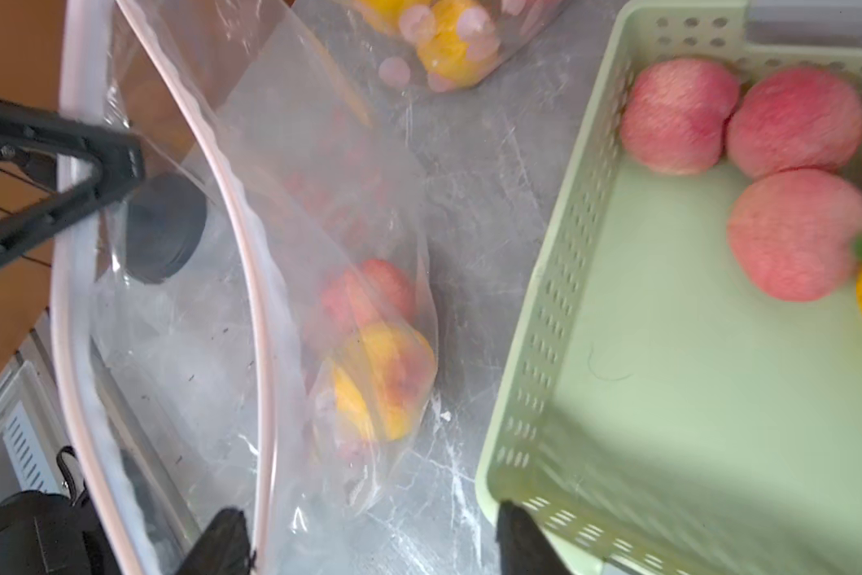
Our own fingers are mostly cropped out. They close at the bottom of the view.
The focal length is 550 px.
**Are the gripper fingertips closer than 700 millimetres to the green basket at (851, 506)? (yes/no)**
yes

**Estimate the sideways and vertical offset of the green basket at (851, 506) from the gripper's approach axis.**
237 millimetres right, 150 millimetres down

